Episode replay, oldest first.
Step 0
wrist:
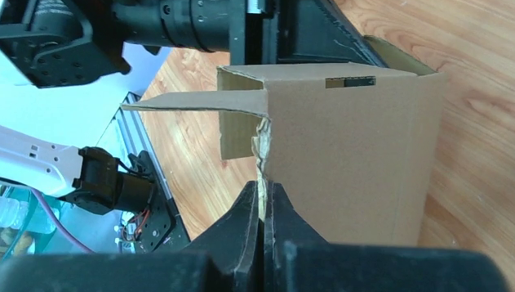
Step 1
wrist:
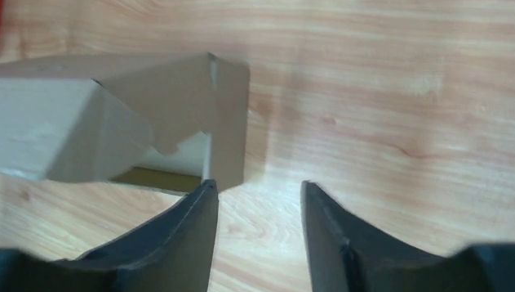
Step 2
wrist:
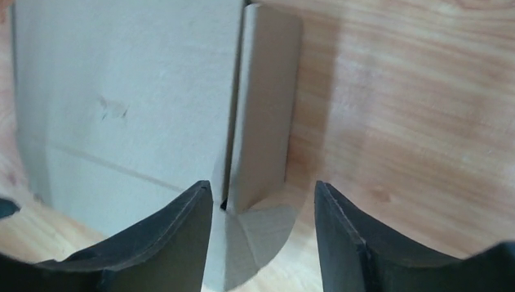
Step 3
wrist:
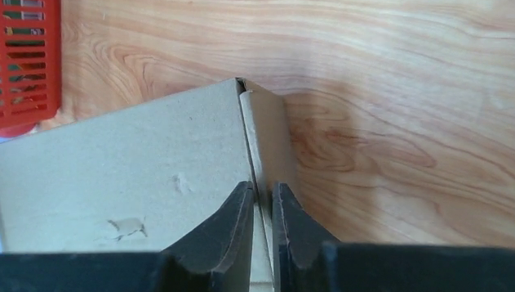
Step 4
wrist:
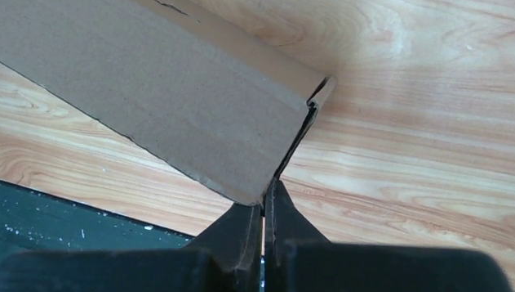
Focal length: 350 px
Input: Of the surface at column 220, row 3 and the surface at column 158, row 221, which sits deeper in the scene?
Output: The surface at column 158, row 221.
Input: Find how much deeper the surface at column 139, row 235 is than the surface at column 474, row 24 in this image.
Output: 112 millimeters.
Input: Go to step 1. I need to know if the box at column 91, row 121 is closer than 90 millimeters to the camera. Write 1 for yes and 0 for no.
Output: 0
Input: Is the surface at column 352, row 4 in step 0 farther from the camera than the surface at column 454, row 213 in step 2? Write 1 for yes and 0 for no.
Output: 1
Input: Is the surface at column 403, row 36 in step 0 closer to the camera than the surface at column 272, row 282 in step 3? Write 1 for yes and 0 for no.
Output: 0
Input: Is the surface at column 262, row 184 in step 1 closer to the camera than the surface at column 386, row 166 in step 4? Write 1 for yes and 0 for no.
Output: 0
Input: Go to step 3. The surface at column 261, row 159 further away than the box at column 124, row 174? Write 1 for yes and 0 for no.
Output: 0
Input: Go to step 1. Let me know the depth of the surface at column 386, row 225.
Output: 234 millimeters.
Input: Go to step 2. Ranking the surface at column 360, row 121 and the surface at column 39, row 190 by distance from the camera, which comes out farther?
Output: The surface at column 39, row 190.
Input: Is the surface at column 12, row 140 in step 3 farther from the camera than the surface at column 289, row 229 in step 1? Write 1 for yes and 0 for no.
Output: 0
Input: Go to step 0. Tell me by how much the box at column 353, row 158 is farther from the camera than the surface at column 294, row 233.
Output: 82 millimeters.
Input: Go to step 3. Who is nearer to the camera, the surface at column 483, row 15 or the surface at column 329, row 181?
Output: The surface at column 483, row 15.
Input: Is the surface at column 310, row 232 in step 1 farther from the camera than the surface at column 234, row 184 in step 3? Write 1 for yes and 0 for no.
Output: 0
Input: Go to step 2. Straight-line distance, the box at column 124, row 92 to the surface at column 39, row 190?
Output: 118 millimeters.
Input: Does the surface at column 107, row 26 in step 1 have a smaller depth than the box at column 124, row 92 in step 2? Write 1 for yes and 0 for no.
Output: 0
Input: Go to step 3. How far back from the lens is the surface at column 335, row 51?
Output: 164 millimeters.
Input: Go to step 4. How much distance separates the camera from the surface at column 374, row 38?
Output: 202 millimeters.
